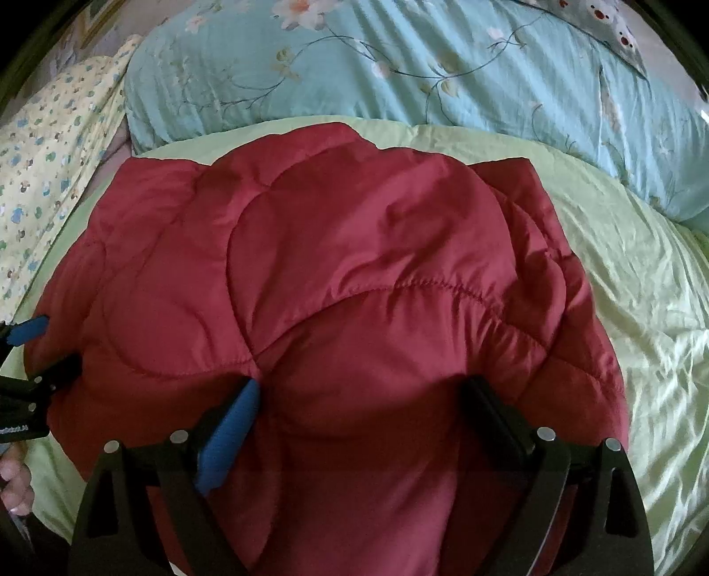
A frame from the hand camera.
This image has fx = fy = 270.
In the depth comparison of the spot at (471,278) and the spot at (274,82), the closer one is the spot at (471,278).
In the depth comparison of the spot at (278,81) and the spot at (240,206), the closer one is the spot at (240,206).
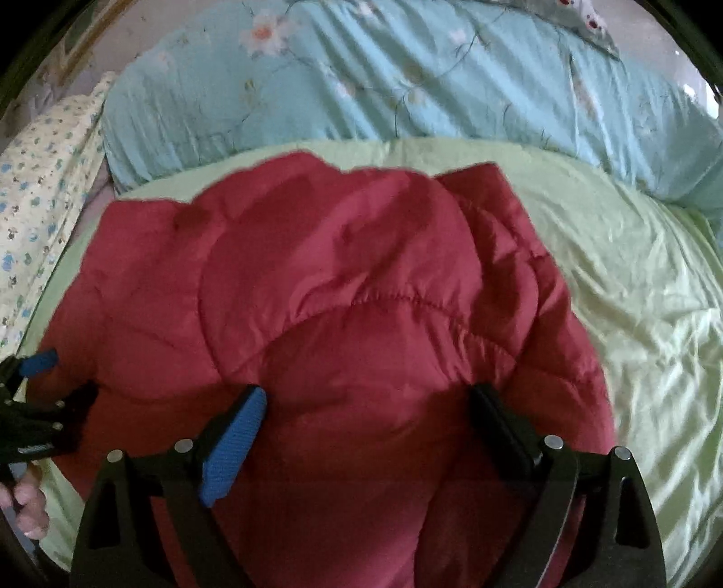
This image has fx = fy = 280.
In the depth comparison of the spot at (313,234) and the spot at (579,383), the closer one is the spot at (579,383).
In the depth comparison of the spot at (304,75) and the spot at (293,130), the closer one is the spot at (304,75).
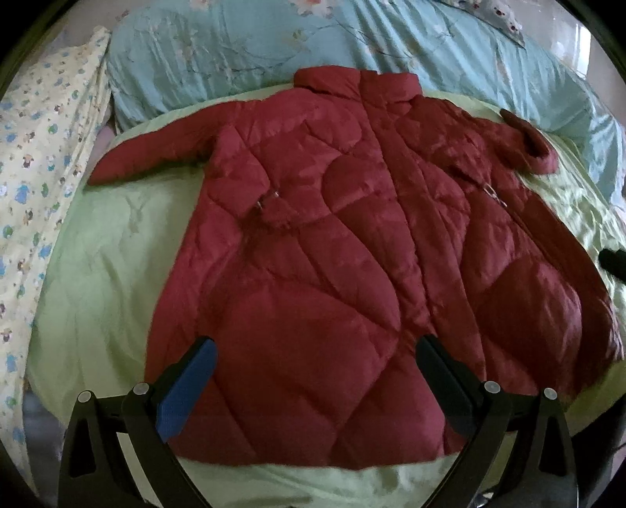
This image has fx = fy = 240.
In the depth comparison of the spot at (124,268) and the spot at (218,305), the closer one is the spot at (218,305).
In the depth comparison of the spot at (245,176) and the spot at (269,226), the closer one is the spot at (269,226).
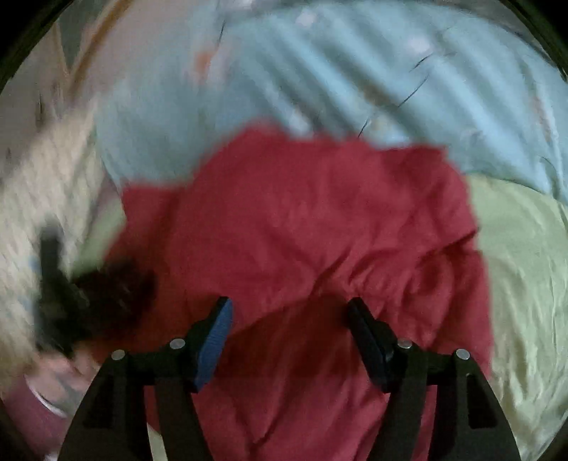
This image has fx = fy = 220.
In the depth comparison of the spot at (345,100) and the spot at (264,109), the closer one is the spot at (345,100).
